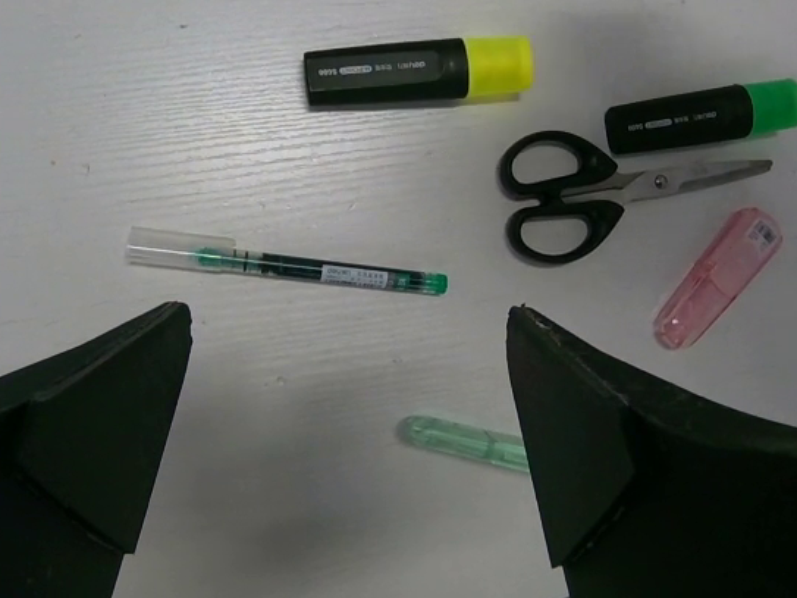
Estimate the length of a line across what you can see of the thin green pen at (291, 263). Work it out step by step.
Actual span ≈ 14.2 cm
Endpoints: (127, 245), (446, 280)
Span in the image = sqrt((446 - 127)^2 + (280 - 245)^2) = 321 px
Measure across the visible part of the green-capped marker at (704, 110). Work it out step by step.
Actual span ≈ 2.7 cm
Endpoints: (701, 91), (710, 145)
Span in the image = sqrt((710 - 701)^2 + (145 - 91)^2) = 55 px
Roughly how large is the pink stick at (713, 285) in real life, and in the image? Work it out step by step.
Actual span ≈ 8.6 cm
Endpoints: (667, 347), (767, 215)
Span in the image = sqrt((767 - 667)^2 + (347 - 215)^2) = 166 px
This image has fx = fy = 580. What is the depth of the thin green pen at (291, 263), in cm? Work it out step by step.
Depth = focal length * actual span / span in the image = 580 * 14.2 / 321 = 25.7 cm
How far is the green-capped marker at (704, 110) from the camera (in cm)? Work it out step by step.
Depth = focal length * actual span / span in the image = 580 * 2.7 / 55 = 28.5 cm
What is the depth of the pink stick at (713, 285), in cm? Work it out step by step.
Depth = focal length * actual span / span in the image = 580 * 8.6 / 166 = 30.0 cm
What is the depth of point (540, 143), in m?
0.282
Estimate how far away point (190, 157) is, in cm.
25.1
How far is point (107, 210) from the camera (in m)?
0.245
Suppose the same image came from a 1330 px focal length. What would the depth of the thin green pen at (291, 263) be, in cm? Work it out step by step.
Depth = focal length * actual span / span in the image = 1330 * 14.2 / 321 = 58.8 cm
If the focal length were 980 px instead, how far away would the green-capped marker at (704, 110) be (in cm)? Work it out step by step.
Depth = focal length * actual span / span in the image = 980 * 2.7 / 55 = 48.1 cm
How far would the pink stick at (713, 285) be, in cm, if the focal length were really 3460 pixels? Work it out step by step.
Depth = focal length * actual span / span in the image = 3460 * 8.6 / 166 = 179.3 cm
